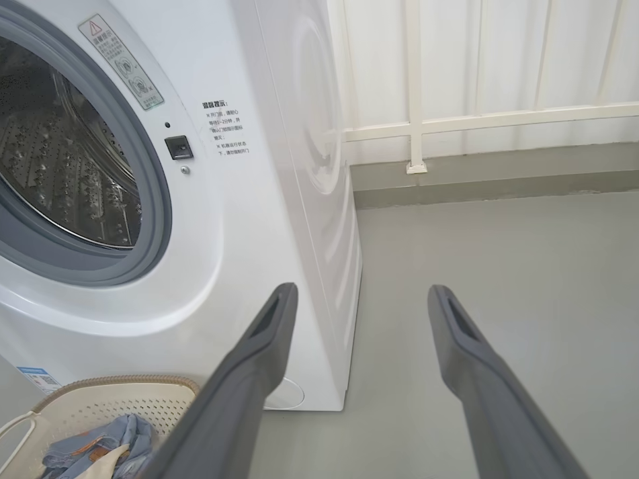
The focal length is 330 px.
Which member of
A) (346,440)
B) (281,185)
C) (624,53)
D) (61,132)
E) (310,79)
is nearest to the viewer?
(281,185)

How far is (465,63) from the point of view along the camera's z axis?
100.0 centimetres

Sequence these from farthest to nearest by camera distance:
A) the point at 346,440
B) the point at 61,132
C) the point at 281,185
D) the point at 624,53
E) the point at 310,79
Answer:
the point at 624,53
the point at 61,132
the point at 346,440
the point at 310,79
the point at 281,185

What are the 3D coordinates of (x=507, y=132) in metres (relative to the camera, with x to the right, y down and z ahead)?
(0.686, -0.395, 1.156)

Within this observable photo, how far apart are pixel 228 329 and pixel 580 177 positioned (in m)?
1.121

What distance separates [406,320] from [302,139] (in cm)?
46.3

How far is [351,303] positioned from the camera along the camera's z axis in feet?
2.216

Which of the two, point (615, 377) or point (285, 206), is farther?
point (615, 377)

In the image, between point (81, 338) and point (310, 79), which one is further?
point (81, 338)

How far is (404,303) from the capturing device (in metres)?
0.745

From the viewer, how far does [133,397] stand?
560 millimetres

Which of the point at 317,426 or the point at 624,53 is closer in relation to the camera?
the point at 317,426

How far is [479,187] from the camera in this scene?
107.0 cm

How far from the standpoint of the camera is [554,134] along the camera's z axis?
1.123 metres

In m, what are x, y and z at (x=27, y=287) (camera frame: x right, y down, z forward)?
(-0.420, 0.070, 0.503)

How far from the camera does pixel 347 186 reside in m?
0.716

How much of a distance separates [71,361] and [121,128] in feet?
1.462

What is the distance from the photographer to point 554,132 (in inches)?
44.11

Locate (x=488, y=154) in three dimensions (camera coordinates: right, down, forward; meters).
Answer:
(0.640, -0.326, 1.213)

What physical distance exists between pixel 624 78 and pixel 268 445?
53.61 inches

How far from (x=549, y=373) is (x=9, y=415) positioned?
1.047 meters

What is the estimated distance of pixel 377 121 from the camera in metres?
1.149

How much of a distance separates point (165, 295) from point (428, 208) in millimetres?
862
